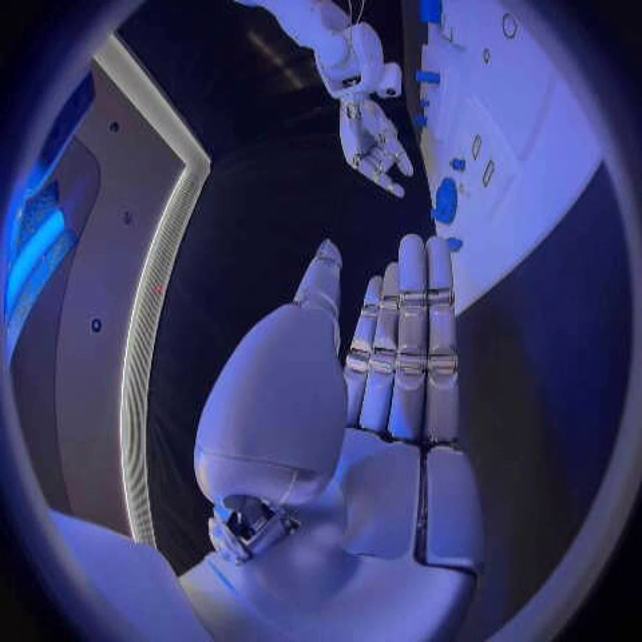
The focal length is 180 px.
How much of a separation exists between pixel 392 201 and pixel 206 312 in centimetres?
103.3

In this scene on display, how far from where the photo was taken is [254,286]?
2.664 ft

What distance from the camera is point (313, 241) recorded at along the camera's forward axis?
2.462 feet

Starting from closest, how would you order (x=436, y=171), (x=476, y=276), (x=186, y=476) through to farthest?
1. (x=476, y=276)
2. (x=436, y=171)
3. (x=186, y=476)

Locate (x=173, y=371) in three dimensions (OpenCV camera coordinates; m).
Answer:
(-0.982, 0.254, 0.924)

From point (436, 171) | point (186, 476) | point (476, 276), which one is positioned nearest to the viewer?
point (476, 276)

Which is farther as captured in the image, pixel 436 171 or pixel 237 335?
pixel 237 335

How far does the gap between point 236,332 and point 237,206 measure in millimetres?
646

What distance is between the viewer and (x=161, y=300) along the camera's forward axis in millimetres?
1036

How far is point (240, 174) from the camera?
40.79 inches

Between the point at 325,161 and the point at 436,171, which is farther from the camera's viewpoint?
the point at 325,161

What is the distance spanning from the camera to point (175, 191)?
1.06 metres

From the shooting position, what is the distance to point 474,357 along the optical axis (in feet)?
0.58

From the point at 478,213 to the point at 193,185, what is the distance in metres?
1.85

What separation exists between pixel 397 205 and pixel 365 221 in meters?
0.15

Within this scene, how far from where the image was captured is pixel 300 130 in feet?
3.08

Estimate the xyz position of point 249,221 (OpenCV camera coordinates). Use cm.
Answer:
(-41.6, -45.0, 90.5)

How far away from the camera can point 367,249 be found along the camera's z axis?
2.189ft

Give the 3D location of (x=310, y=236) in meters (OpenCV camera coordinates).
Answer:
(-0.058, -0.301, 0.760)

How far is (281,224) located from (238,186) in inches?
21.03

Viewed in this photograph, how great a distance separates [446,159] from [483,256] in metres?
0.17

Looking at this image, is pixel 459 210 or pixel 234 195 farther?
pixel 234 195

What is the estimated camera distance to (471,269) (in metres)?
0.18
